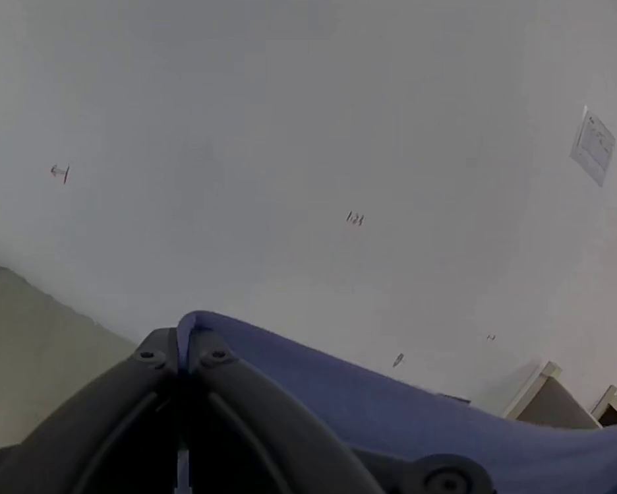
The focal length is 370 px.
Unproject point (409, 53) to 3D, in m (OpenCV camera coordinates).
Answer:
(0.249, -0.405, 0.757)

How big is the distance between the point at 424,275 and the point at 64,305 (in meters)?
0.874

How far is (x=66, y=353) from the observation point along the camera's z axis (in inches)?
24.12

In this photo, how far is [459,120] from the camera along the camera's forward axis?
2.736 feet

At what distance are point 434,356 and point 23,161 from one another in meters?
1.195

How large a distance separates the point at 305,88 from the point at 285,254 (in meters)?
0.365

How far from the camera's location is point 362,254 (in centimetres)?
89.1

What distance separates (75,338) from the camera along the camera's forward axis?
663 mm

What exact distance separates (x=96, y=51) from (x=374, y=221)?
0.724 meters

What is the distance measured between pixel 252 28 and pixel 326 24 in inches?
6.28

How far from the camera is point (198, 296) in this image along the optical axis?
2.773 ft

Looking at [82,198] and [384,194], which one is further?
[384,194]

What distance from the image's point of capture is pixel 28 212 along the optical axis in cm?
69.8

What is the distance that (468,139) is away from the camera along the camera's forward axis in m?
0.855

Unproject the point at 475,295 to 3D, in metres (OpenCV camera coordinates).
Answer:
(0.472, 0.147, 1.014)

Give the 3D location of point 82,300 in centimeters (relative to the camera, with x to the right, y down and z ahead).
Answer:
(-53.2, 15.2, 79.4)

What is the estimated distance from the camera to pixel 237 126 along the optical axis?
734 millimetres

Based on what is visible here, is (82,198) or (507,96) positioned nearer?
(82,198)

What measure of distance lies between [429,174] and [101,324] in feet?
2.769

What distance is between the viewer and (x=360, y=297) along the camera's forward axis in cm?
93.0
